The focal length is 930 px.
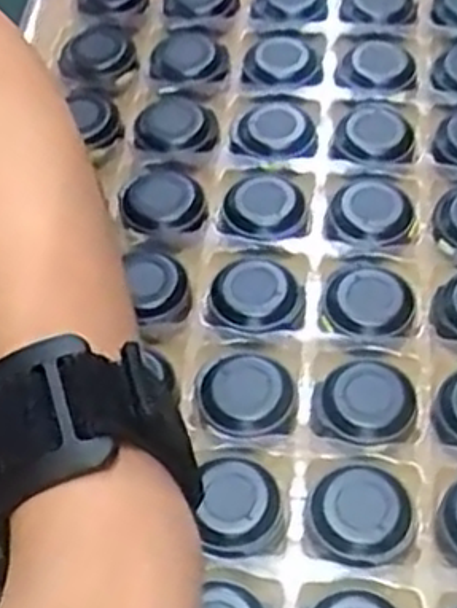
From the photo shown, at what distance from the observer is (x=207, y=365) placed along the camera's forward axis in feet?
0.948

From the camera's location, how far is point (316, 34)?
1.263 feet

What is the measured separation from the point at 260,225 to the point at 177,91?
0.250 ft

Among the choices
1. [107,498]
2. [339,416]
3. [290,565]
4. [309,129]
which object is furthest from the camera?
[309,129]

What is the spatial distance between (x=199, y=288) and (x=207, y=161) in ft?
0.180

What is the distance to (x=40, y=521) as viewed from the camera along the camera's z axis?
19.1 cm

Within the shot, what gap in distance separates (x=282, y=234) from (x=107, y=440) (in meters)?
0.142

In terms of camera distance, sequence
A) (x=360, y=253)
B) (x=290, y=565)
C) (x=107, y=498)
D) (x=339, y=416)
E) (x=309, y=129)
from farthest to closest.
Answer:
(x=309, y=129)
(x=360, y=253)
(x=339, y=416)
(x=290, y=565)
(x=107, y=498)

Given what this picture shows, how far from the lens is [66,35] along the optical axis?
0.392 m

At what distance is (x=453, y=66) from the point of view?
14.35 inches

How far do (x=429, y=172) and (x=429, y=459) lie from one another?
0.371ft

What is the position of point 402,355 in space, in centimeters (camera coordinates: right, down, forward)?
(5.4, 1.6, 28.9)

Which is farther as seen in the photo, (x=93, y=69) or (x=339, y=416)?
(x=93, y=69)

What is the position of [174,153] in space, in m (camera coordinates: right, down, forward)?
(-0.019, -0.054, 0.343)

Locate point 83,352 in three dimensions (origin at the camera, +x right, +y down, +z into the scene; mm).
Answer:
(-32, 11, 209)

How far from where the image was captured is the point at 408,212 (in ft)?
1.071

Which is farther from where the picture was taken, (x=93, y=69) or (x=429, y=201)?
(x=93, y=69)

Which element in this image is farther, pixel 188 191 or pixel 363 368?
pixel 188 191

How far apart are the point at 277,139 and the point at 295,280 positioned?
0.065 meters

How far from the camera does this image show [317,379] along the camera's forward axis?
0.284 meters

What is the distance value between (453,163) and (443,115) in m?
0.030

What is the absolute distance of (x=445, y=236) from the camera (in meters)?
0.319

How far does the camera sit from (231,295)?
303mm
